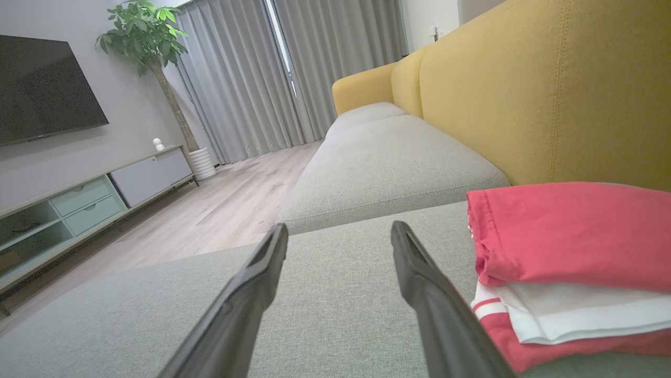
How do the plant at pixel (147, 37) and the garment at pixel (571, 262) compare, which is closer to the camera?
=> The garment is closest.
